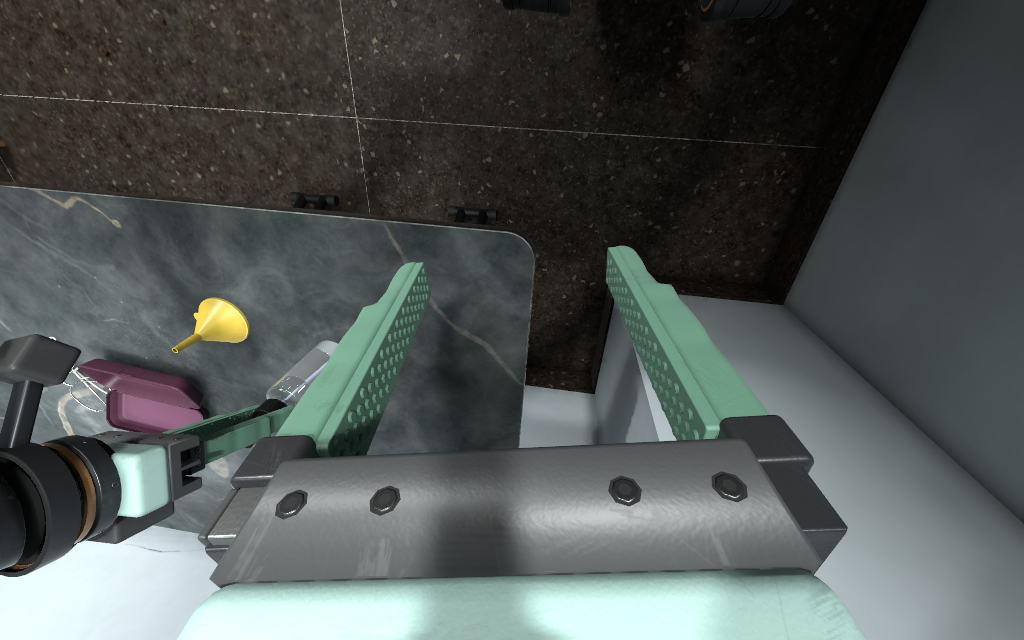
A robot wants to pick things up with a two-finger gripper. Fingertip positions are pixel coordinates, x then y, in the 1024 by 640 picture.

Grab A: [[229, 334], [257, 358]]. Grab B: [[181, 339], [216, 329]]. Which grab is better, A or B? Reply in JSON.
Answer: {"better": "B", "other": "finger_hits_object"}

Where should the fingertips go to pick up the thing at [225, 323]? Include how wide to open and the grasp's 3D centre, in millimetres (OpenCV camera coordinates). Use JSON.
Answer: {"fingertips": [[185, 319], [215, 347]], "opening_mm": 43, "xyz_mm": [-362, 16, 427]}

